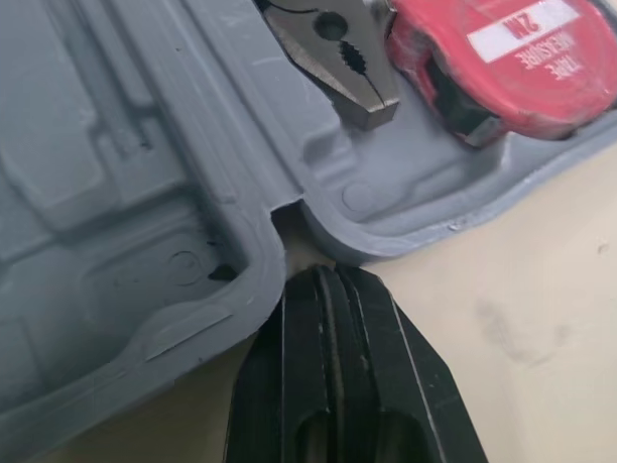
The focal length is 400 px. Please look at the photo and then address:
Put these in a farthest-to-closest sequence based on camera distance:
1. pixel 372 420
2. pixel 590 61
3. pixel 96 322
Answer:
pixel 590 61 → pixel 96 322 → pixel 372 420

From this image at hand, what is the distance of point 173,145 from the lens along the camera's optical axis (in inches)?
3.53

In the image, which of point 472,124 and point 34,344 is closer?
point 34,344

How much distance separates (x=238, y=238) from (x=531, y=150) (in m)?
0.075

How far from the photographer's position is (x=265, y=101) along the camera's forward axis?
0.304 ft

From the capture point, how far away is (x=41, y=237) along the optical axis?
8.3 centimetres

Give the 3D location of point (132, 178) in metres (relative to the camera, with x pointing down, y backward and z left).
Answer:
(-0.012, -0.087, 0.040)

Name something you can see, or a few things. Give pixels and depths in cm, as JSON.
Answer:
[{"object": "grey tool case", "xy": [404, 209], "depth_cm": 8.9}]

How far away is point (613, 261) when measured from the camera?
0.117m

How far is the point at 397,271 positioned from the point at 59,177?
0.083 meters

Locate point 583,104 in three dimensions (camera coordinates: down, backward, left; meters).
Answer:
(-0.033, -0.100, -0.070)

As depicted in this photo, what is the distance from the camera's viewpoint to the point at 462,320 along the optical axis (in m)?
0.103

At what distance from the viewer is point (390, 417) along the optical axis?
56 millimetres

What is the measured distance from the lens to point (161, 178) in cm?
8.9

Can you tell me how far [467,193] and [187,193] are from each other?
0.065 meters

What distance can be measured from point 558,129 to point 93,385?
11.6 centimetres

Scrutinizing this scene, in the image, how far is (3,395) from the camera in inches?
2.90
